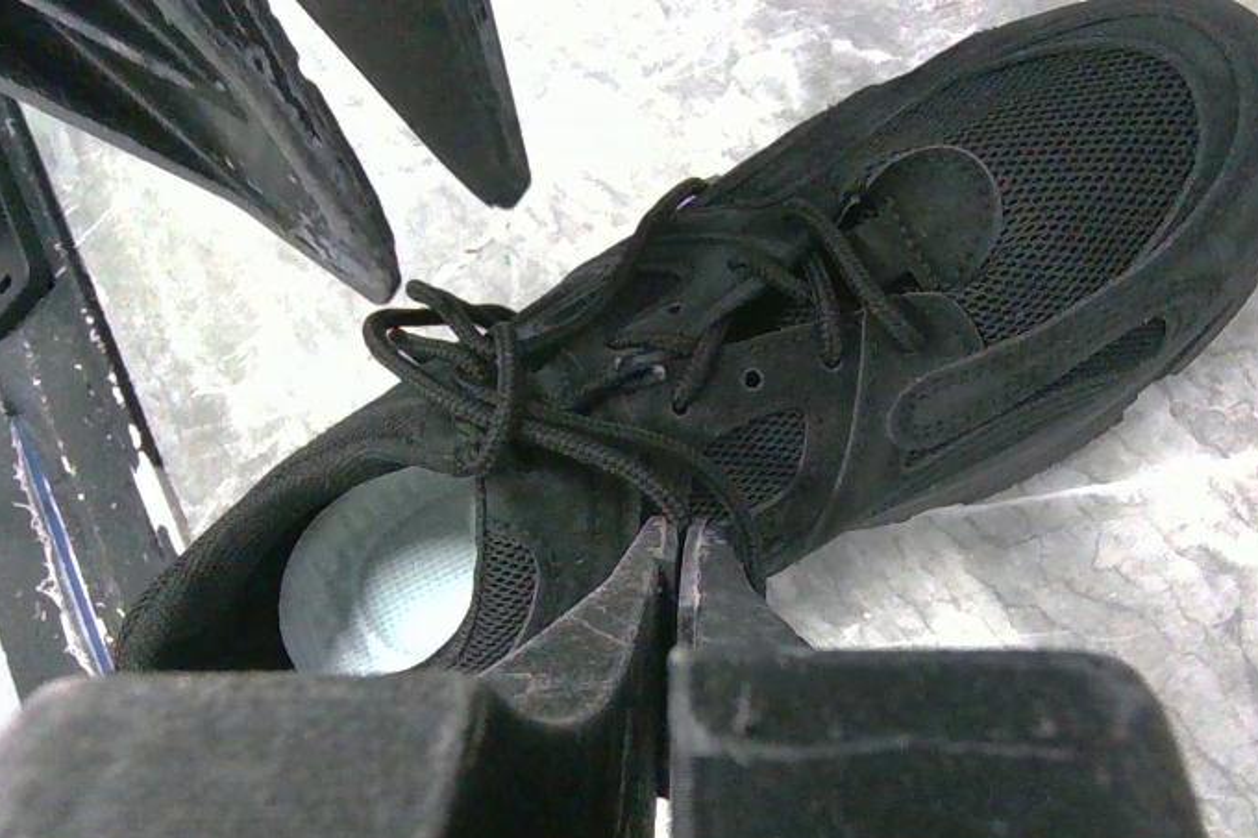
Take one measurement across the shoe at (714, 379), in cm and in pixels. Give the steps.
Real size ≈ 8.3 cm
Opposite edges: (643, 219), (794, 558)
Size in the image = √((794 - 643)² + (558 - 219)²) = 371 px
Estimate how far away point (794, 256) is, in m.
0.160
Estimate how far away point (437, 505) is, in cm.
21.2
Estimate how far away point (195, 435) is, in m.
0.326
